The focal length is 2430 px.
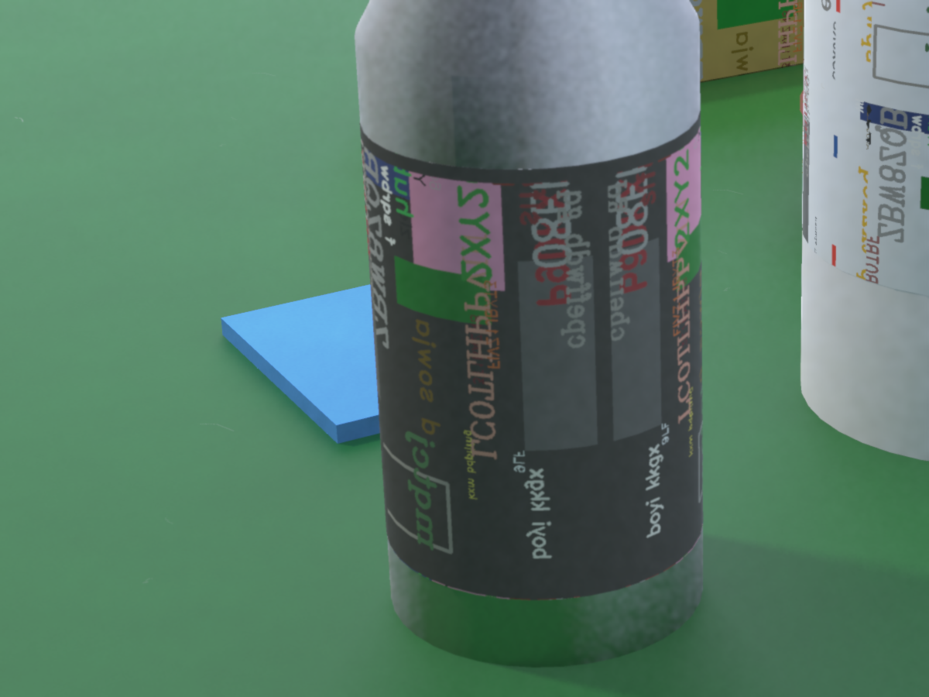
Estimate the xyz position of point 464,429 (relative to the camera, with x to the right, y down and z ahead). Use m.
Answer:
(0.000, 0.015, 0.454)

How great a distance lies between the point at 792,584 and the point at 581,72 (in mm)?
129

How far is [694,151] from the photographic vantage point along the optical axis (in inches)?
17.74

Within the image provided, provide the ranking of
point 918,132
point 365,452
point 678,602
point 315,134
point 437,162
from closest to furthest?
1. point 437,162
2. point 678,602
3. point 918,132
4. point 365,452
5. point 315,134

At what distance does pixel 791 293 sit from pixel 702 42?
0.183 m

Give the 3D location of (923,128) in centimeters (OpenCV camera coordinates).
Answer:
(9.7, -4.6, 51.5)

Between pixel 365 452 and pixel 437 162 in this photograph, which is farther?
pixel 365 452

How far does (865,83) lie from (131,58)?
1.308 ft

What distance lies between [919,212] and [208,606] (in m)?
0.173

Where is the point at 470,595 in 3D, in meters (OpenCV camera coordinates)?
(0.001, 0.048, 0.469)

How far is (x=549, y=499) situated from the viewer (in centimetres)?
45.6

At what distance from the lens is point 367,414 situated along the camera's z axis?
56.9cm

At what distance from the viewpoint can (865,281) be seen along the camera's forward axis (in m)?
0.539

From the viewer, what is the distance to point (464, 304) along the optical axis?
17.46 inches

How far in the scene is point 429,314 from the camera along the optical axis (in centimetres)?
44.9

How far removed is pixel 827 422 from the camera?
564mm

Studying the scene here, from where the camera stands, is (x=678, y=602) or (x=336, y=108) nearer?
(x=678, y=602)

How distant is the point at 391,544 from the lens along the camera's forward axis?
48.6 cm

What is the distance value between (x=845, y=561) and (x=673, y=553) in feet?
0.161

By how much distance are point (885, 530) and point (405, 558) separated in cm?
10.7

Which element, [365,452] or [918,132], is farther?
[365,452]

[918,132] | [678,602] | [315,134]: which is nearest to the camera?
[678,602]

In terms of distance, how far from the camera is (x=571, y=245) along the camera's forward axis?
436mm
